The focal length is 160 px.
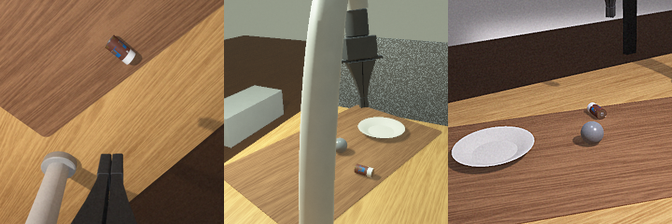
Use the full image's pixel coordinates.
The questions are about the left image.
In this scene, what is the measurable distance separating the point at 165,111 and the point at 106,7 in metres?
0.244

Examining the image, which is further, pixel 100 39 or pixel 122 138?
pixel 122 138

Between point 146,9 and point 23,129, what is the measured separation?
365 mm

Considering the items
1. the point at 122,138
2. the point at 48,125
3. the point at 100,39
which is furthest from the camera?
the point at 122,138

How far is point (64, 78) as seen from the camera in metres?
0.335

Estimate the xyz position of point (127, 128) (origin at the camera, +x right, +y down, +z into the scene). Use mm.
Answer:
(39, 41, 407)

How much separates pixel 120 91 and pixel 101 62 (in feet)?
0.242

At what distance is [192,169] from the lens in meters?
1.435

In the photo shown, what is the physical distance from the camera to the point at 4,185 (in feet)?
1.658

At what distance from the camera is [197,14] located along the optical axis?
0.278m

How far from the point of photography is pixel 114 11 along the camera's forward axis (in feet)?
0.904

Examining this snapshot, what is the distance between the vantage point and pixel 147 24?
0.286m

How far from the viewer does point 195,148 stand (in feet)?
4.266

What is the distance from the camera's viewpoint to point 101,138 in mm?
421

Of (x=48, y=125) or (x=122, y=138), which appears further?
(x=122, y=138)

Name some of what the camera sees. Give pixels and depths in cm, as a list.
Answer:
- battery [120,50]: 28.3 cm

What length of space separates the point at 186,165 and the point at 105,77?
54.34 inches

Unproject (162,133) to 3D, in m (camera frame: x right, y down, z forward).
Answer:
(0.130, 0.055, 0.417)
